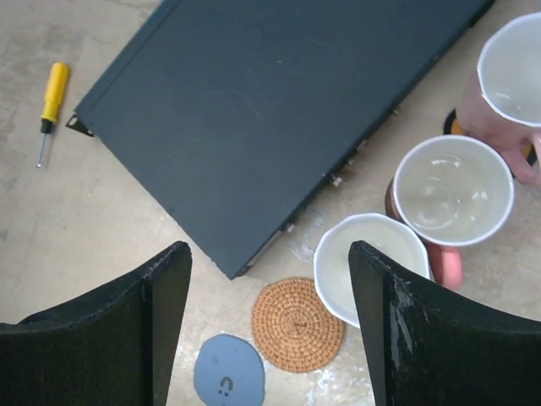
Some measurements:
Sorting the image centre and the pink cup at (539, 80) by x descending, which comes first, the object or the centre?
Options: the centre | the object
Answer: the object
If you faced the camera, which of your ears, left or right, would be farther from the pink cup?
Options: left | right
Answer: right
